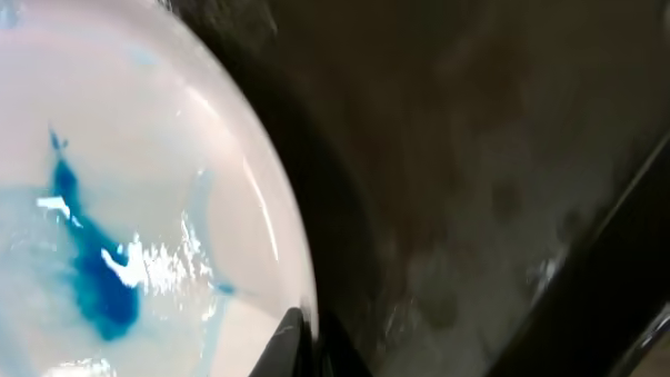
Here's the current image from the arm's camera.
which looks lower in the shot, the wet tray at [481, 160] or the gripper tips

the gripper tips

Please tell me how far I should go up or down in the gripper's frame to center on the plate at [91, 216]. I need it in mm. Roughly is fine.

up by 23 mm

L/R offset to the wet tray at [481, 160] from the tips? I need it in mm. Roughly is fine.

right by 44 mm

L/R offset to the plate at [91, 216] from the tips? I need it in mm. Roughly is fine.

left by 62 mm

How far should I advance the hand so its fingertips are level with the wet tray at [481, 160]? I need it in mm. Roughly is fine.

around 16 mm

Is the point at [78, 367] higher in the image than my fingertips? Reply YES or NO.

NO

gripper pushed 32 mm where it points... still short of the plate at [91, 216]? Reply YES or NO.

NO

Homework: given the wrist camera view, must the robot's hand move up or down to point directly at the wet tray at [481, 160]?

up

